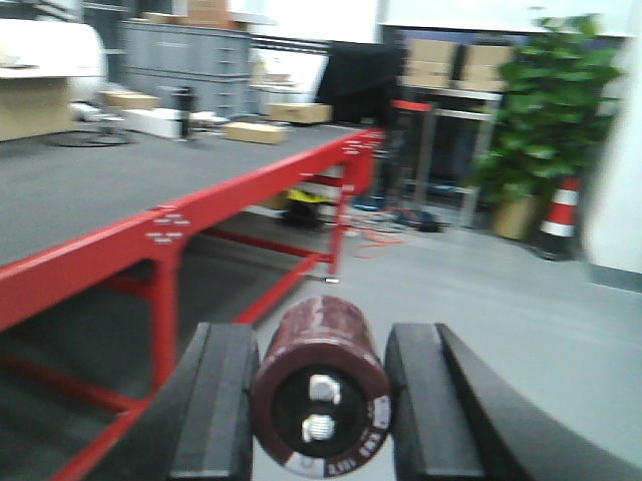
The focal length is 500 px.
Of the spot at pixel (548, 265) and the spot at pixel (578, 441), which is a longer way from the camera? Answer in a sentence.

The more distant is the spot at pixel (548, 265).

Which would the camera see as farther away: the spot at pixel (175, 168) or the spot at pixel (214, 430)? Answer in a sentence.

The spot at pixel (175, 168) is further.

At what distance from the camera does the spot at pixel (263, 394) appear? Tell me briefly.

Maybe 9.8 cm.

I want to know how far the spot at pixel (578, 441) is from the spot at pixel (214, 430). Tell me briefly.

roughly 5.5 cm

